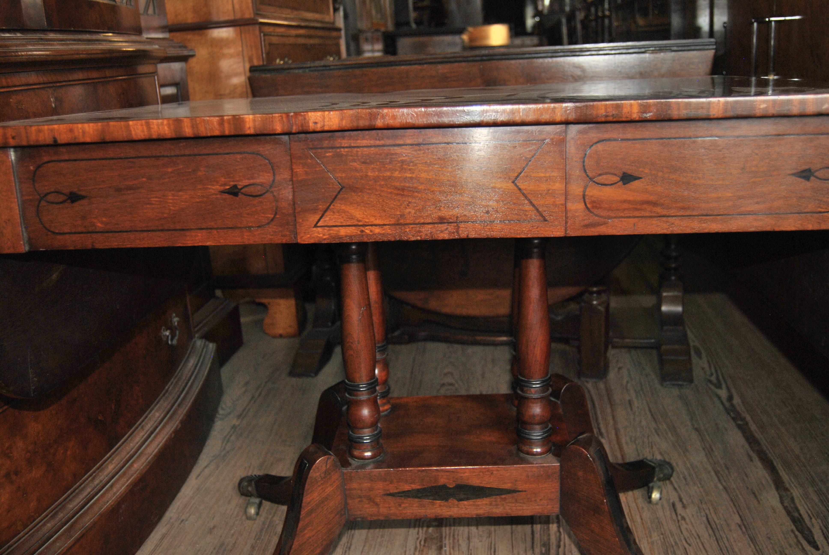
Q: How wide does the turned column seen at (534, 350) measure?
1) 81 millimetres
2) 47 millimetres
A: 2) 47 millimetres
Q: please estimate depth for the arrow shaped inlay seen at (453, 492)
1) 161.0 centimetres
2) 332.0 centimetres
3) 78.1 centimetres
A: 1) 161.0 centimetres
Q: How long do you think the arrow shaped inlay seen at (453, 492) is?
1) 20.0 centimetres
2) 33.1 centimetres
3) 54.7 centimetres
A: 1) 20.0 centimetres
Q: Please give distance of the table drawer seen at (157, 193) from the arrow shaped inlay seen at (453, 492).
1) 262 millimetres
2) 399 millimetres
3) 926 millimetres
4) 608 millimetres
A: 4) 608 millimetres
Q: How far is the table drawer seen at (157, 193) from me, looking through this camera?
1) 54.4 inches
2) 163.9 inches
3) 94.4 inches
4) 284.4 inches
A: 1) 54.4 inches
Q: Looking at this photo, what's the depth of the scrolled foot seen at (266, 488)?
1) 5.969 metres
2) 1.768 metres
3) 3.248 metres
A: 2) 1.768 metres
